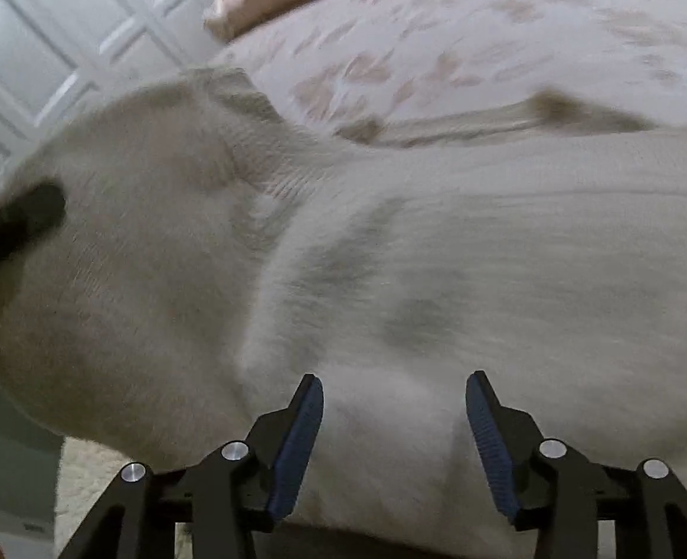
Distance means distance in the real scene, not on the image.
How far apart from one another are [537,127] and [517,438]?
0.206 meters

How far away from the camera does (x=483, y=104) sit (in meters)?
0.234

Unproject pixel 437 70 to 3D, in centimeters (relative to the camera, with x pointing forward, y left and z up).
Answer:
(28.5, -8.0, 19.3)

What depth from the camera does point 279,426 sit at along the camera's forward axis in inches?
3.59

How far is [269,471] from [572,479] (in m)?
0.068

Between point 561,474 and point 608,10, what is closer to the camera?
point 561,474

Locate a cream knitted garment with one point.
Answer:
(512, 269)

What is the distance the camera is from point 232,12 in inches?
27.99

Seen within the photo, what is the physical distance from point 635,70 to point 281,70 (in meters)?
0.451

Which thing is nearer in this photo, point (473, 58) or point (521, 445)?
point (521, 445)

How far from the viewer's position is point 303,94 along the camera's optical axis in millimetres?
381

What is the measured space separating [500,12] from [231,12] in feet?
2.380

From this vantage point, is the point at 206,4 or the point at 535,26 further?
the point at 206,4

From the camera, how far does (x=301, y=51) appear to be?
1.554 ft

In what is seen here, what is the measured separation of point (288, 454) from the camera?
8.3 centimetres

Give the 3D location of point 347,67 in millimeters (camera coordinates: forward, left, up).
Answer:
(369, 2, 244)

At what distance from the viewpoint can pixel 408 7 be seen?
0.405 metres

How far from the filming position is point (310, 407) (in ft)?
0.350
